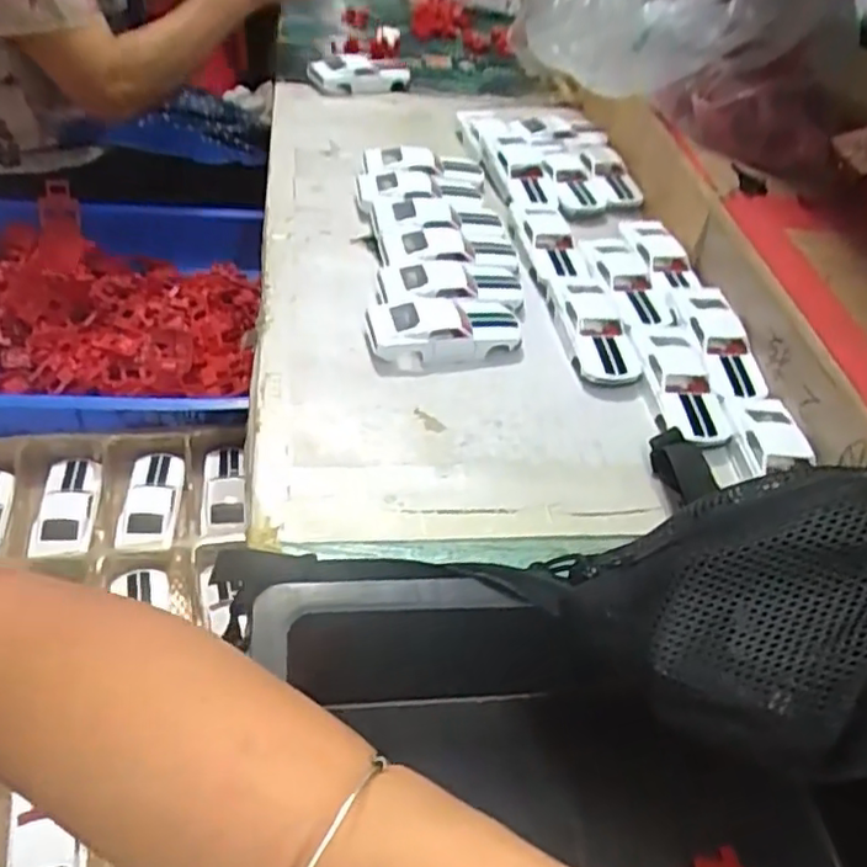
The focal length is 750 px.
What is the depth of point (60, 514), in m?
0.748
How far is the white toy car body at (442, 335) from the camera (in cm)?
62.1
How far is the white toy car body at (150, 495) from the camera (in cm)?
76.7
